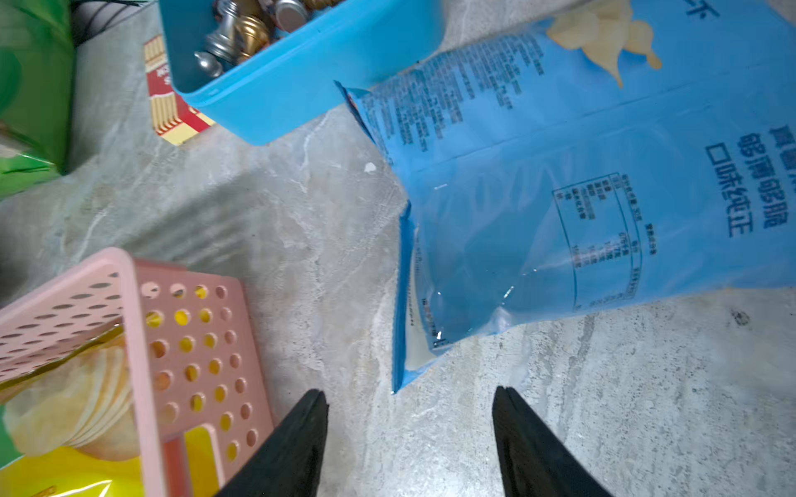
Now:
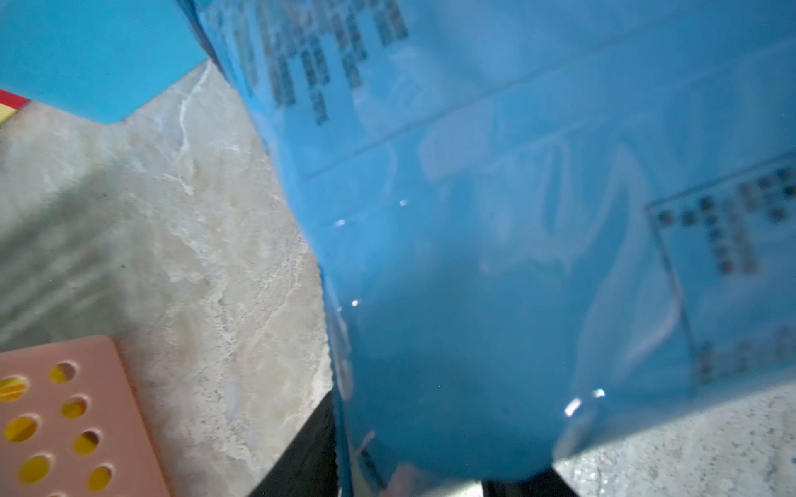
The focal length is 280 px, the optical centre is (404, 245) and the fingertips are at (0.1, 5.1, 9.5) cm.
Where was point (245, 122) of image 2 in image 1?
[348, 150]
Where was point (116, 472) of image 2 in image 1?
[241, 362]
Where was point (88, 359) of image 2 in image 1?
[229, 289]
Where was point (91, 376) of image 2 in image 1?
[231, 300]
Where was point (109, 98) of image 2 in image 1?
[264, 131]
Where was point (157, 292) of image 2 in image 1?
[274, 253]
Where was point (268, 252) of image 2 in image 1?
[352, 232]
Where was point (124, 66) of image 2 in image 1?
[281, 113]
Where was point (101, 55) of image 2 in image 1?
[272, 107]
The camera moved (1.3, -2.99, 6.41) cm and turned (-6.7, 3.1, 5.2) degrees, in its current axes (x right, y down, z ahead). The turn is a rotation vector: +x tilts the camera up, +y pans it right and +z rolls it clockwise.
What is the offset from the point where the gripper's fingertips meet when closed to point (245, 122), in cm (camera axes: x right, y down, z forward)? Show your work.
In image 1: (348, 150)
Lens distortion: small
Without the rotation = (348, 150) rotated by (6.7, -3.1, -5.2) degrees = (318, 117)
Shift in x = 318 - 245 = 73 px
Pixels from centre = 318 - 404 = -86 px
Depth = (focal length * move right - pixels from centre * move ahead) / shift = (280 * 1.3 - (-86) * 6.41) / 73 = (364 - (-551.26)) / 73 = 915.26 / 73 = 12.5 cm
Right of the camera: about -7.2 cm
Down from the camera: about -5.2 cm
Offset = (right, down, depth) - fingertips = (-7.2, -5.2, 12.5) - (0.1, 5.1, 9.5) = (-7.3, -10.3, 3.0) cm
Would closing now pinch that exact spot? no
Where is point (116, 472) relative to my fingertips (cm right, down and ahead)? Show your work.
In image 1: (241, 362)
Lens distortion: small
Without the rotation = (241, 362) rotated by (6.7, -3.1, -5.2) degrees = (238, 343)
Shift in y = 343 - 472 = -129 px
Pixels from centre = 343 - 245 = 98 px
Depth = (focal length * move down - pixels from centre * move ahead) / shift = (280 * (-2.99) - 98 * 6.41) / (-129) = (-837.2 - 628.18) / (-129) = -1465.38 / (-129) = 11.4 cm
Right of the camera: about -11.8 cm
Down from the camera: about 8.7 cm
Offset = (right, down, depth) - fingertips = (-11.8, 8.7, 11.4) - (0.1, 5.1, 9.5) = (-11.9, 3.6, 1.9) cm
Would closing now pinch that exact spot? no
